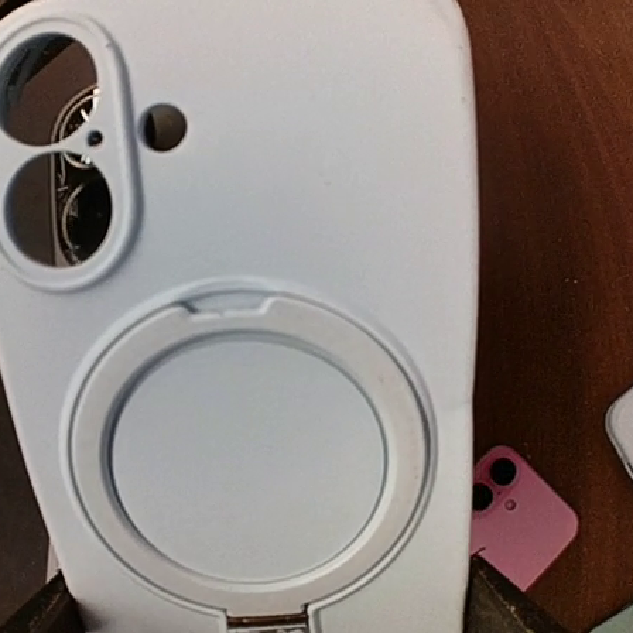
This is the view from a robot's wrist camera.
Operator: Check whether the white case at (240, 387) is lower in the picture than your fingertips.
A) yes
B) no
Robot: B
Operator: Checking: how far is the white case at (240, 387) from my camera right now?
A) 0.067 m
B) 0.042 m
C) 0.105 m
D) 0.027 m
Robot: A
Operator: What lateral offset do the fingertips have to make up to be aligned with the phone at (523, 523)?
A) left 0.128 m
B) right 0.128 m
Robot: B
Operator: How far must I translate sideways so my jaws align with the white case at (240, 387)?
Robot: Left 0.006 m.
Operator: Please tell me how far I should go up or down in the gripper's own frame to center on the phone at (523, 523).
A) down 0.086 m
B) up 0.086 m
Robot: A
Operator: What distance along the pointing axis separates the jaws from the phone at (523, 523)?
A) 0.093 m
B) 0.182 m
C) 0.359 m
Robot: A
